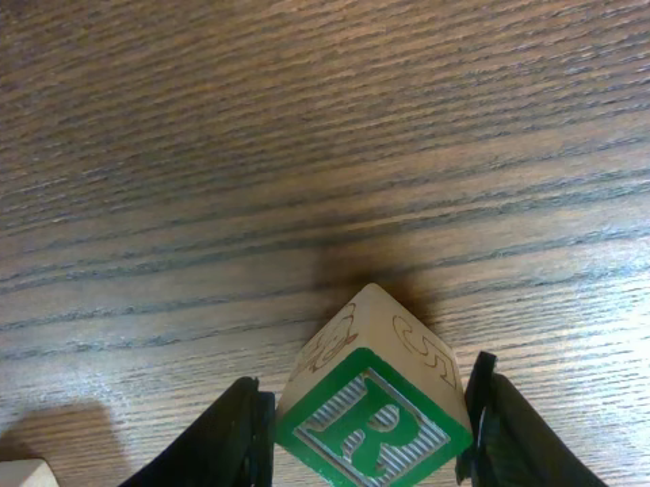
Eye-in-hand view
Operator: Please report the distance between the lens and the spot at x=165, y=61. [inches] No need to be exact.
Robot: 4 in.
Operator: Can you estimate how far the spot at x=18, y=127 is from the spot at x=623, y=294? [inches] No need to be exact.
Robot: 6 in.
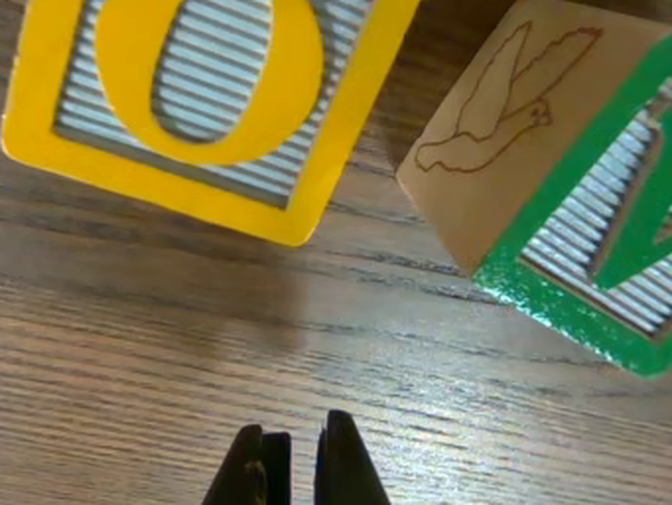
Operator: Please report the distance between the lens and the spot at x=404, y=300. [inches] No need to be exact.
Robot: 4 in.
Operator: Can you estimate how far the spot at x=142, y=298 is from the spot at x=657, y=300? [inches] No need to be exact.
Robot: 3 in.
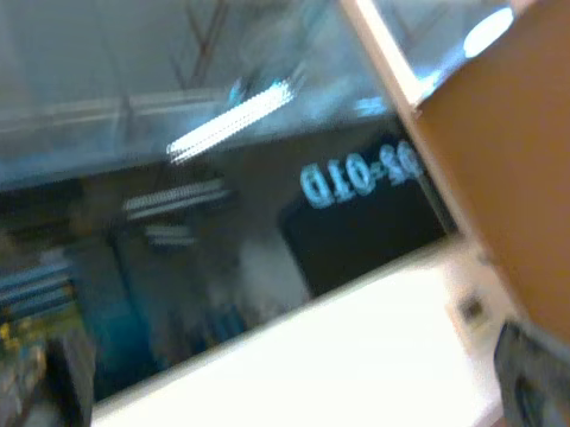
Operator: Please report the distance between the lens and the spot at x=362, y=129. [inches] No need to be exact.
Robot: 47 in.
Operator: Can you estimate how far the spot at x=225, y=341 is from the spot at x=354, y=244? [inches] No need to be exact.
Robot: 16 in.
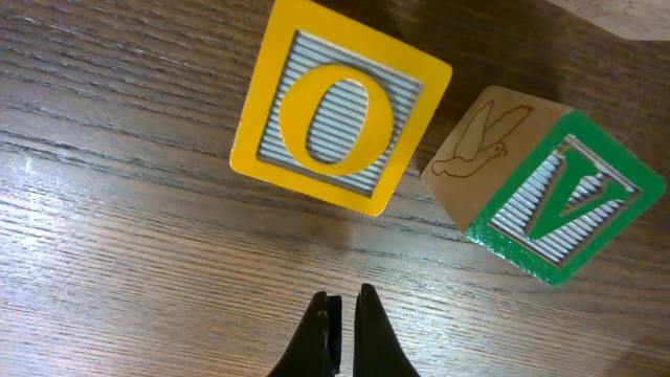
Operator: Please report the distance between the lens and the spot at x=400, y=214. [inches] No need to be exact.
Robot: 4 in.
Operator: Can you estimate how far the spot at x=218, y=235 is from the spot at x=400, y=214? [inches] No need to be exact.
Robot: 2 in.
